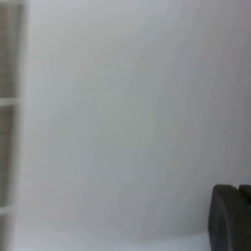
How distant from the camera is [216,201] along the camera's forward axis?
0.353 feet

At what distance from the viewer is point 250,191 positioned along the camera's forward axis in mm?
106

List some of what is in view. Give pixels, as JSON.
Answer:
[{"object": "blank white page", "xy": [130, 104]}]

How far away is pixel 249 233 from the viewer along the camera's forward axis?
0.263ft

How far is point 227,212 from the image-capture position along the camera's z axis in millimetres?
91

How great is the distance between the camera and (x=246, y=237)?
7.8 cm
